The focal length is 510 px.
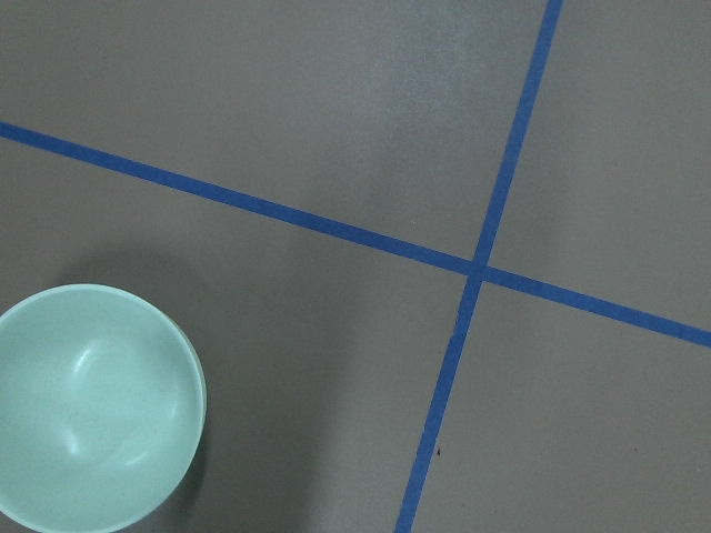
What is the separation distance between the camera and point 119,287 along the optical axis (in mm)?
335

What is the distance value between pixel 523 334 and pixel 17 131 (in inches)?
14.23

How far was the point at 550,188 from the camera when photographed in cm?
33.7

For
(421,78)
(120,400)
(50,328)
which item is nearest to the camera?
(50,328)

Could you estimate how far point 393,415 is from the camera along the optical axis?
12.90 inches

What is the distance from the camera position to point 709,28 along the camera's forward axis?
0.343 metres

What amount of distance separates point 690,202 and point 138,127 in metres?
0.368

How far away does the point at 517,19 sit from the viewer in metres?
0.345

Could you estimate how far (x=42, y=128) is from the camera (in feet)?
1.123

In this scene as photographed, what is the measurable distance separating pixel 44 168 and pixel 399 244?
0.791ft

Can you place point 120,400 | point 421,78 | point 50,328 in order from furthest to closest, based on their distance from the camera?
point 421,78, point 120,400, point 50,328

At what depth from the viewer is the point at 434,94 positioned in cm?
34.2

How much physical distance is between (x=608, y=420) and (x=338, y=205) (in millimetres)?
221

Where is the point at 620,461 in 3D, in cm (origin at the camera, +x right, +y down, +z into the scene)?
(16.8, 12.5, 32.5)

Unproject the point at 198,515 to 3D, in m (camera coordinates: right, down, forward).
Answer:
(-0.100, 0.160, 0.325)

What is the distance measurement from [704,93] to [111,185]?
15.72 inches

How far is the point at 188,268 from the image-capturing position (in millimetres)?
335

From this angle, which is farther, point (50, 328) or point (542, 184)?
point (542, 184)

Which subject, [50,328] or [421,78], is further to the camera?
[421,78]

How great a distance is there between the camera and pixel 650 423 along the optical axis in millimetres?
326

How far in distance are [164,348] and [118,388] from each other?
0.044 meters

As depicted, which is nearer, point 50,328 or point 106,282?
point 50,328

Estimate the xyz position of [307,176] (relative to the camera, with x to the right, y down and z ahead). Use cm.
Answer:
(-3.2, -5.9, 33.9)
